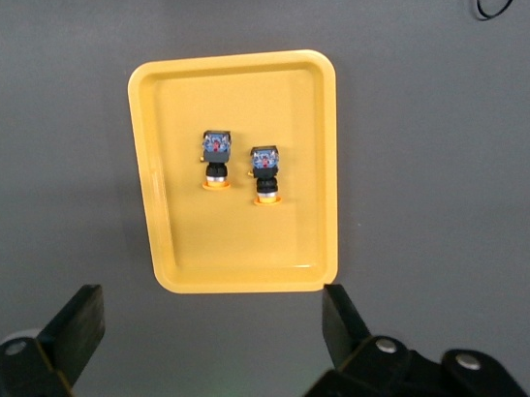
What would you say the width of the yellow tray is (centimetres)? No need to be exact. Digits only. 26
Let me know the depth of the yellow tray. Measure in centimetres. No need to be exact. Digits only. 56
